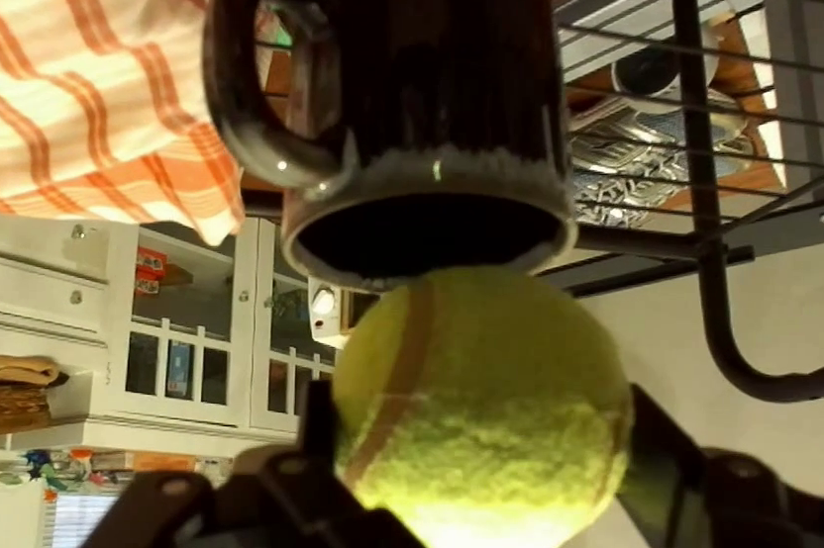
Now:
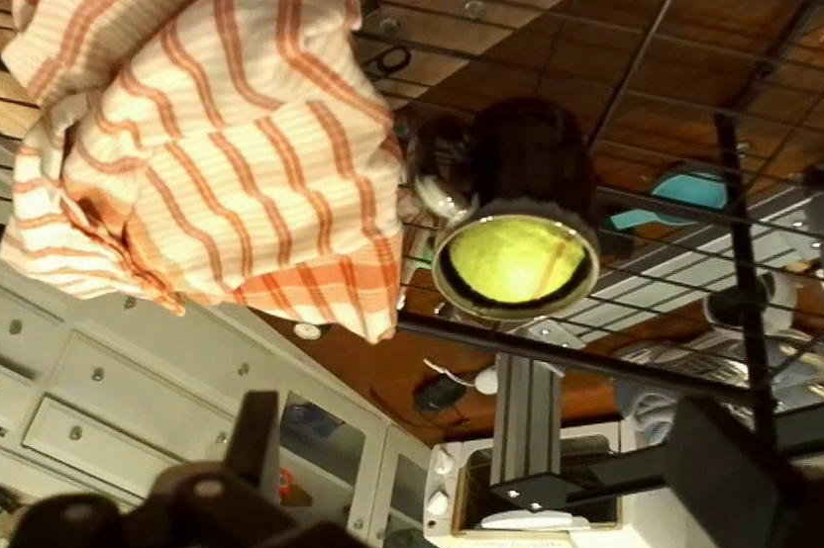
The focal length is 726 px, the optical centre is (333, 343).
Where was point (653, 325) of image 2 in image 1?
hidden
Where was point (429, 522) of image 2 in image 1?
[316, 321]
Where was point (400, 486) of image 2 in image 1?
[280, 254]
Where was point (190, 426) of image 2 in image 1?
[37, 225]
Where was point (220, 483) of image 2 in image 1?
on the gripper
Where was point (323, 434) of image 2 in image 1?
hidden
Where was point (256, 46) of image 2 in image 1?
out of view
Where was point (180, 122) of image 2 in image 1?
out of view
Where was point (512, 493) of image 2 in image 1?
hidden
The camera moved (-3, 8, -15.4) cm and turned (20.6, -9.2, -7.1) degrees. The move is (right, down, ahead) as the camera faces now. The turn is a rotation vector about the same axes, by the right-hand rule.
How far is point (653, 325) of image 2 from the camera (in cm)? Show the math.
Same point in image 1: hidden, so can't triangulate
Depth ~ 97.0 cm
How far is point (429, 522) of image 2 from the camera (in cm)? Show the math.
Same point in image 1: (316, 321)
Lens distortion: small
Corrected for the turn = (316, 321) rotated by (-20.6, 9.2, 7.1) degrees = (423, 598)
Parallax in y = 598 - 522 = 76 px
Pixels from centre = 598 - 343 = 255 px
Depth = (focal length * move down - pixels from centre * move ahead) / parallax = (726 * 8 - 255 * (-15.4)) / 76 = (5808 - (-3927)) / 76 = 9735 / 76 = 128.1 cm
